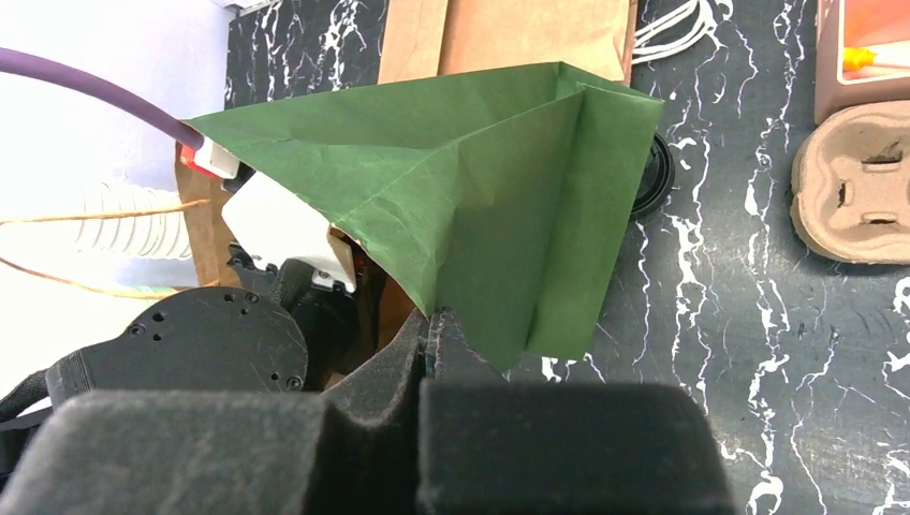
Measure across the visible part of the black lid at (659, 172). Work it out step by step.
True size ~ 6.1 cm
Edge pixels: (647, 213), (667, 147)
Size in the image = sqrt((667 - 647)**2 + (213 - 147)**2) = 69 px
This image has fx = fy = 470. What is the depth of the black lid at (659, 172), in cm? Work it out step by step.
Depth = focal length * true size / size in the image = 470 * 6.1 / 69 = 41.6 cm
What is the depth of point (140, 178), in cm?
70.0
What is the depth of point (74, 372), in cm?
12.9
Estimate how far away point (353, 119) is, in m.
0.188
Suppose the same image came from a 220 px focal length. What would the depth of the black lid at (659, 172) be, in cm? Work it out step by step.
Depth = focal length * true size / size in the image = 220 * 6.1 / 69 = 19.4 cm
